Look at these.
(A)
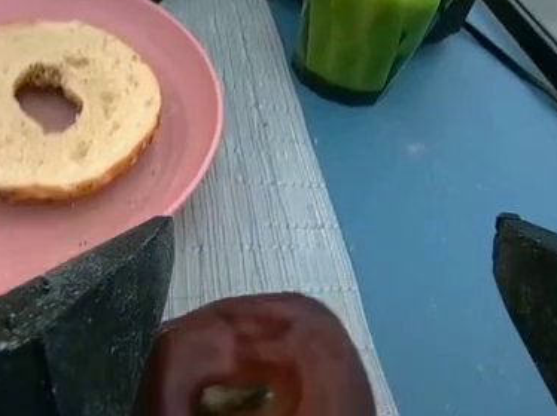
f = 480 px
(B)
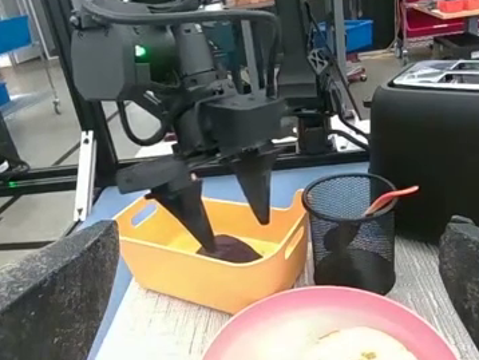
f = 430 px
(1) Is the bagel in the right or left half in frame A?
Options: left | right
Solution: left
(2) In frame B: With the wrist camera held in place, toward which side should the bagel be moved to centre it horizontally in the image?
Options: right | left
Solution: left
